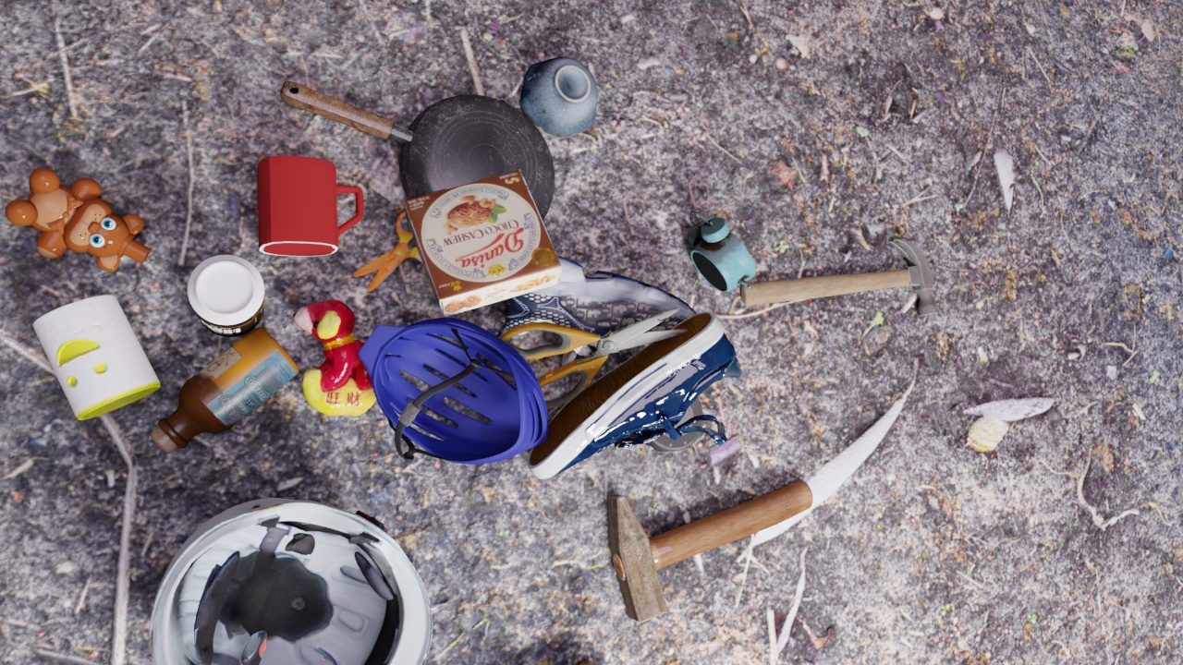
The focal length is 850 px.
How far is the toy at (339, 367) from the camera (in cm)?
96.9
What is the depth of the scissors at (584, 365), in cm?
101.8
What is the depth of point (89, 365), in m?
0.830
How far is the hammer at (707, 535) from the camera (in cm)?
112.3
